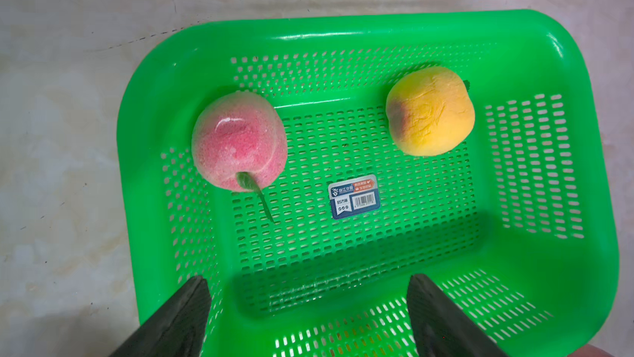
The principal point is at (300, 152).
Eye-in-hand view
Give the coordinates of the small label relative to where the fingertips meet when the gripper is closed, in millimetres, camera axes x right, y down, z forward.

50, -6, 163

